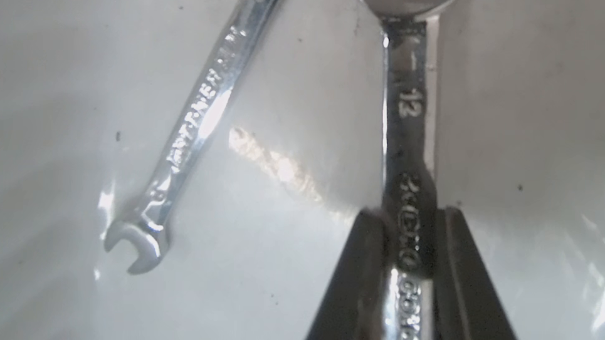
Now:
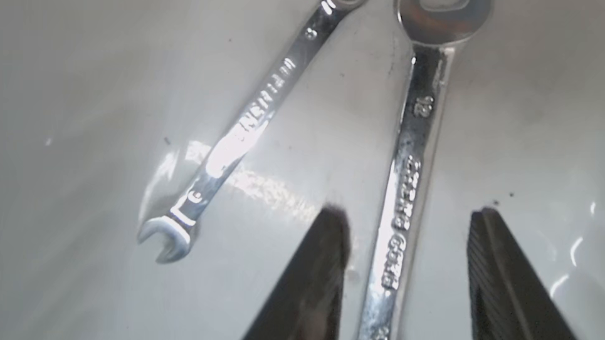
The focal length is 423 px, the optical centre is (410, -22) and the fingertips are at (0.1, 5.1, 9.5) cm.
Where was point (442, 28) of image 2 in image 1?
out of view
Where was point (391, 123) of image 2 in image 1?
[369, 102]
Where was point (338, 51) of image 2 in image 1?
[292, 11]
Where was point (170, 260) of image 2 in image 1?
[142, 270]
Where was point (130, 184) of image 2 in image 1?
[82, 187]
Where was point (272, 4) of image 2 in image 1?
out of view
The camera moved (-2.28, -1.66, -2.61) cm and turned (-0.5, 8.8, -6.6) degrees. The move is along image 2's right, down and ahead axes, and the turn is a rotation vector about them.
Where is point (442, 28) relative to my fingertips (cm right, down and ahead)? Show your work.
Same point in image 1: out of view, so can't triangulate
Depth ≈ 12.0 cm
Right of the camera = (x - centre x) × depth / focal length = (442 - 410) × 12.0 / 423 = 0.9 cm
Down from the camera = (y - centre y) × depth / focal length = (28 - (-22)) × 12.0 / 423 = 1.4 cm
Offset = (right, down, depth) - fingertips = (0.9, 1.4, 12.0) - (0.1, 5.1, 9.5) = (0.8, -3.7, 2.5) cm
Between the fingers? no
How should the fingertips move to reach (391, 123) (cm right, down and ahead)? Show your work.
Same point in image 1: (369, 102)
Lens distortion: small
With the camera's turn undone = (369, 102) rotated by (0.5, -8.8, 6.6) degrees = (288, 92)
Parallax in x = 288 - 391 = -103 px
Pixels from centre = 288 - 410 = -122 px
Depth = (focal length × move right - pixels from centre × move ahead) / parallax = (423 × (-2.28) - (-122) × (-2.61)) / (-103) = (-964.44 - 318.42) / (-103) = -1282.86 / (-103) = 12.5 cm
Right of the camera ≈ -0.6 cm
Down from the camera ≈ 4.0 cm
Offset = (right, down, depth) - fingertips = (-0.6, 4.0, 12.5) - (0.1, 5.1, 9.5) = (-0.7, -1.1, 3.0) cm
Between the fingers? no
